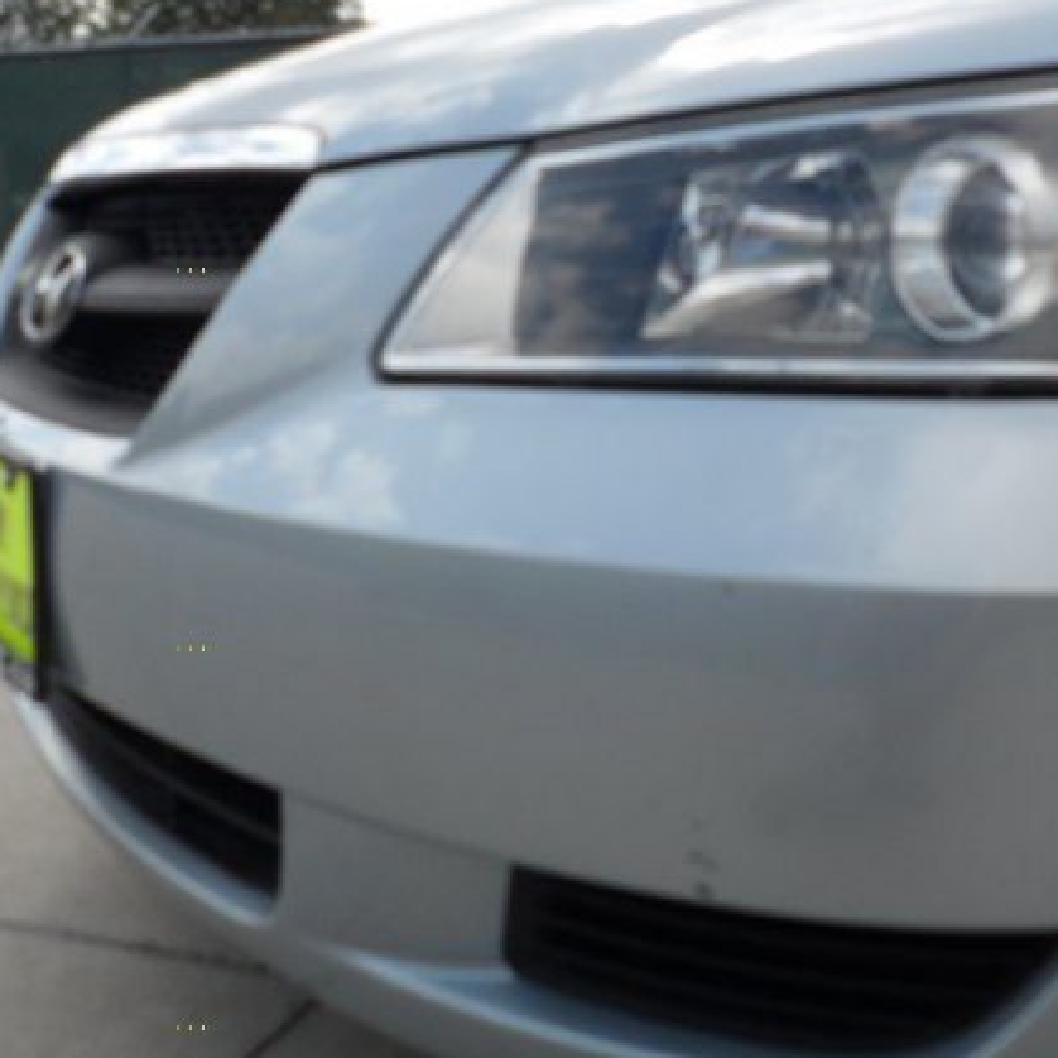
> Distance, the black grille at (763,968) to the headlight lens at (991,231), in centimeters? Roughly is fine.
35 cm.
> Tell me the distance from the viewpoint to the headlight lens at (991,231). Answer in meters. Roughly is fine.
1.04 m.
